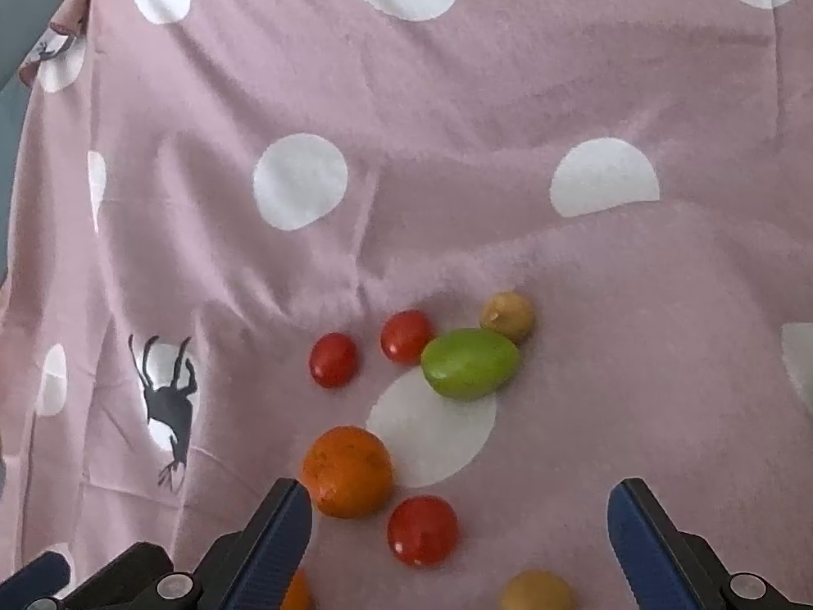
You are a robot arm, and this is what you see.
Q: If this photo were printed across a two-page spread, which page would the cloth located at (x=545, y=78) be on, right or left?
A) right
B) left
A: A
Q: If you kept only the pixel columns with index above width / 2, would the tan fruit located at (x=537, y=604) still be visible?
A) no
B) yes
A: B
